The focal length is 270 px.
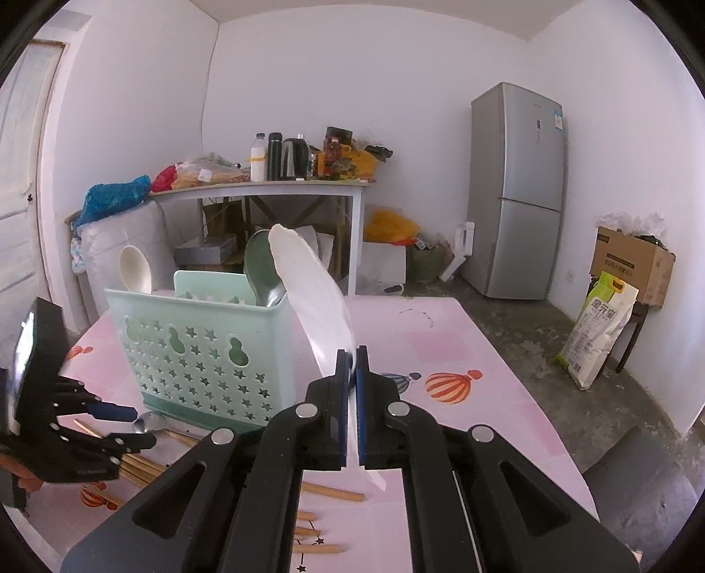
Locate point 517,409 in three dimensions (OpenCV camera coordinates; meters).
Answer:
(0.206, 0.144, 0.267)

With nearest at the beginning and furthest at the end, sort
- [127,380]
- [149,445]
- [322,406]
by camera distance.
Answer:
1. [322,406]
2. [149,445]
3. [127,380]

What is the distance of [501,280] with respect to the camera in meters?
1.814

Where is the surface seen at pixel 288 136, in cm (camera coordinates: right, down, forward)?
(-54.5, -137.8, 208.7)

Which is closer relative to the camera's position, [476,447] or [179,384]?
[476,447]

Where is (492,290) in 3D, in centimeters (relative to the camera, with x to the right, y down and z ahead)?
(106.8, -1.6, 184.4)

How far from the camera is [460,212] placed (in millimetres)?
2251

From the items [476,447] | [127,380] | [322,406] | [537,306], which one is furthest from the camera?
[537,306]

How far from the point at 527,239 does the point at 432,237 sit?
830mm

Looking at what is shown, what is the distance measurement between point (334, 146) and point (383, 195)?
90.9 centimetres

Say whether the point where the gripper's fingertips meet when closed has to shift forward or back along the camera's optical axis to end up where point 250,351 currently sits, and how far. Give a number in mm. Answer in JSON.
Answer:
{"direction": "forward", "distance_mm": 59}

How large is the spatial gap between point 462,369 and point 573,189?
7.194 feet

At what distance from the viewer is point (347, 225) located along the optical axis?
6.259 feet

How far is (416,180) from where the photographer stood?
85.44 inches

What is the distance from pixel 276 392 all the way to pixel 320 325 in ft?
0.364

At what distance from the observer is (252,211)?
2.177 m

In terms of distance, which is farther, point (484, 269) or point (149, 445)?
point (484, 269)

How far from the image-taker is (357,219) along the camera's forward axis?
1.043m

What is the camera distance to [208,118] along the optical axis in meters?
2.065

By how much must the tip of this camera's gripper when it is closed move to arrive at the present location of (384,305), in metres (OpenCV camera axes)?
(0.068, -0.011, 0.415)

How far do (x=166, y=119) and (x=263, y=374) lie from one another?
8.414 feet

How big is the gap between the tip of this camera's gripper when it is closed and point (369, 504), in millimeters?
141

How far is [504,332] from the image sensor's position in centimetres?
143.2

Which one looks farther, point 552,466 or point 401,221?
point 401,221

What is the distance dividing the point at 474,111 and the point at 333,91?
1.267m

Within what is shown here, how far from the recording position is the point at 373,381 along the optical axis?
9.7 cm

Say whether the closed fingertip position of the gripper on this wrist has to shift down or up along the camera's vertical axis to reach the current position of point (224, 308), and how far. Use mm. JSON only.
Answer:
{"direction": "up", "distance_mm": 25}
